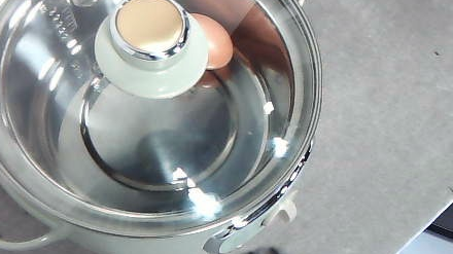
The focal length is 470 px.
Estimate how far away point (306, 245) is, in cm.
45.2
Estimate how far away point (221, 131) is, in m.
0.443
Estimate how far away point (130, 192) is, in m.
0.413
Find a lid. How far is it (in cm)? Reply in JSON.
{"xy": [142, 65], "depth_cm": 28.0}
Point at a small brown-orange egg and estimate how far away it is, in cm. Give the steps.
Pixel: (219, 42)
Opposite edges: (208, 16), (222, 66)
Apparent size = √((222 − 208)² + (66 − 16)²) = 52 px
Real size ≈ 4.4 cm
Depth = focal length × real size ÷ apparent size = 470 × 4.4 ÷ 52 = 39.8 cm
